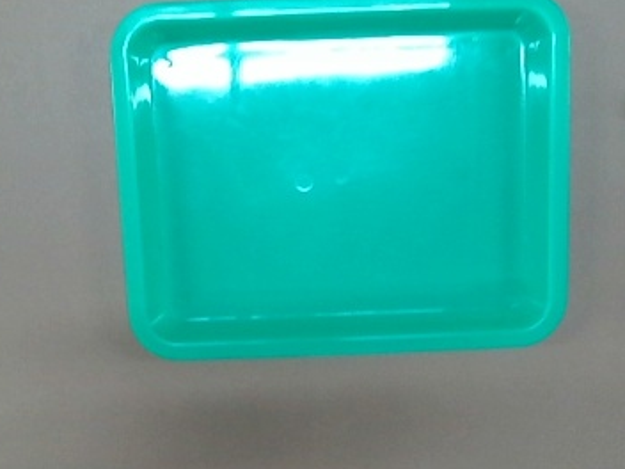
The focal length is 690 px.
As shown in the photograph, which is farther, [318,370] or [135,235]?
[318,370]

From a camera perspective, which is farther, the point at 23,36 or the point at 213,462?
the point at 213,462

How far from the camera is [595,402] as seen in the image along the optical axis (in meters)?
0.584

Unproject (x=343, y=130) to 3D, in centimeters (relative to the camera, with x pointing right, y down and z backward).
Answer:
(2.4, -8.1, -54.5)

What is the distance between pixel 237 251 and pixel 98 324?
0.132 meters

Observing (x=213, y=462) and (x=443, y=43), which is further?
(x=213, y=462)

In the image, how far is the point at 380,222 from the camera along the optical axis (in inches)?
21.87

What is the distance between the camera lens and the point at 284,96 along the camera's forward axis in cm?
54.1

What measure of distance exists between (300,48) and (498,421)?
1.145 ft

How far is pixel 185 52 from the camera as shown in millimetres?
535

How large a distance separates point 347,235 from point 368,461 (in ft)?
0.649

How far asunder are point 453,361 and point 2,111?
1.374 ft

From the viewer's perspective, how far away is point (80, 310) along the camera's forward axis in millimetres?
565

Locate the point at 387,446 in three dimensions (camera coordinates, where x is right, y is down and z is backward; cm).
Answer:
(6.4, 18.2, -58.7)

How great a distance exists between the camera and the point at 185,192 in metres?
0.551

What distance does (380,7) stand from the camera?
0.514m

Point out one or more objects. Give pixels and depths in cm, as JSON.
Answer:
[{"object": "green tray", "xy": [340, 192], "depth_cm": 55.1}]

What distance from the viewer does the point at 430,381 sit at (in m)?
0.577
